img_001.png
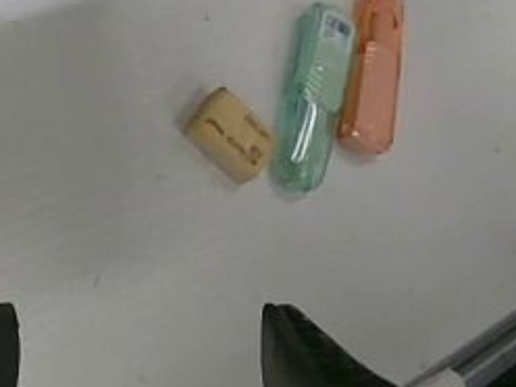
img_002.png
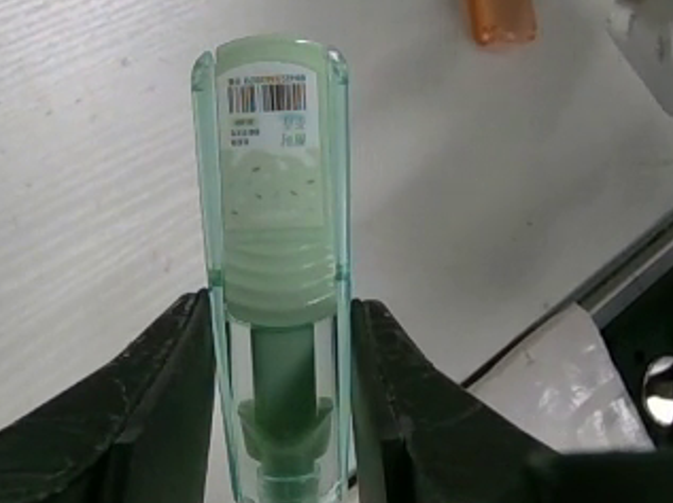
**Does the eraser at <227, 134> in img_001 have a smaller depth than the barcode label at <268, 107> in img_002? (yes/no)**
no

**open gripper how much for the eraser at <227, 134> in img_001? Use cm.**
2.5 centimeters

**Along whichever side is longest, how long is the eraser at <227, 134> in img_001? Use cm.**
3.6 centimeters

